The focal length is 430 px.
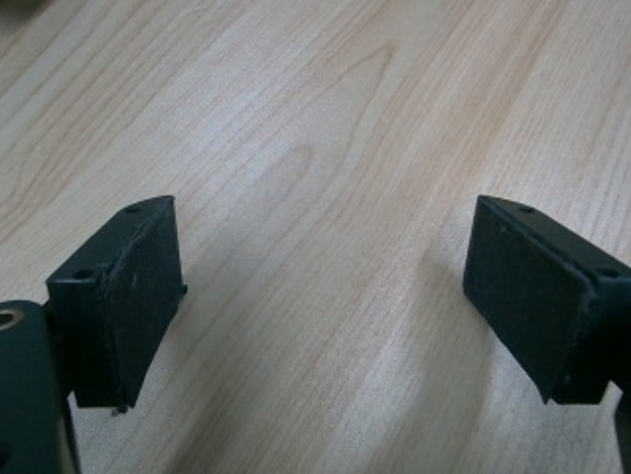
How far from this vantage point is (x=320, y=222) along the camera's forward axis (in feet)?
0.37

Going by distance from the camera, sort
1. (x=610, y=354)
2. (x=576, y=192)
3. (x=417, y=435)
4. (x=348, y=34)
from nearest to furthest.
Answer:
(x=610, y=354) → (x=417, y=435) → (x=576, y=192) → (x=348, y=34)

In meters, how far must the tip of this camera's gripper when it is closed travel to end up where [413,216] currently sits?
0.02

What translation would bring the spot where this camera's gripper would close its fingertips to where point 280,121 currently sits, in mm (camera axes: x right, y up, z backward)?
(-15, 36, -14)

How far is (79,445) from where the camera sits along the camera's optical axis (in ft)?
0.28

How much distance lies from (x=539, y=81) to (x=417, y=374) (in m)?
0.10

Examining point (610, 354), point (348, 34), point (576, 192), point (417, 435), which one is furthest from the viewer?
point (348, 34)

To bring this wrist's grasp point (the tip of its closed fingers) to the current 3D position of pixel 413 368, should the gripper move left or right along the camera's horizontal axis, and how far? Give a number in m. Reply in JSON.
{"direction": "right", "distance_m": 0.017}

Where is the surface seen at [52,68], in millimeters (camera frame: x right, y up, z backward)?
(-83, 53, -130)

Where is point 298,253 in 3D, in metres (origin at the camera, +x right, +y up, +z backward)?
(-0.004, -0.004, -0.108)

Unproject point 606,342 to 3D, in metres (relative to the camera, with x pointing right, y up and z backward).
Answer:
(0.042, -0.015, -0.064)

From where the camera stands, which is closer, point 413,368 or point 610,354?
point 610,354

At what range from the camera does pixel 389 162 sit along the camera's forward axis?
121 mm

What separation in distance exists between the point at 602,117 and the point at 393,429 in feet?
0.36

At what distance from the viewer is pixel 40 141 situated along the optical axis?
0.12m

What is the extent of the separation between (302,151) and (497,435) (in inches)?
3.31

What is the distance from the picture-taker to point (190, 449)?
8.8 cm

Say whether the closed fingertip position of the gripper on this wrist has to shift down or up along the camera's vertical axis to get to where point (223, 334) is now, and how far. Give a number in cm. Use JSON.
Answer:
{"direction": "down", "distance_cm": 2.1}

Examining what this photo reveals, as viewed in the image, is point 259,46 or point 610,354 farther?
point 259,46

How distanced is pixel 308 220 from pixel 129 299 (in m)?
0.05

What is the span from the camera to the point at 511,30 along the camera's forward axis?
0.15 metres

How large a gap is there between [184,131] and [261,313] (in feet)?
0.19

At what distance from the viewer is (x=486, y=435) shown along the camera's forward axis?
92 mm

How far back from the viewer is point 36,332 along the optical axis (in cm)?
6.0

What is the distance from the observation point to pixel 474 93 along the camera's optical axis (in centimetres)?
13.4

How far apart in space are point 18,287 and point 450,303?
105mm

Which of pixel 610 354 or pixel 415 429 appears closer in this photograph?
pixel 610 354
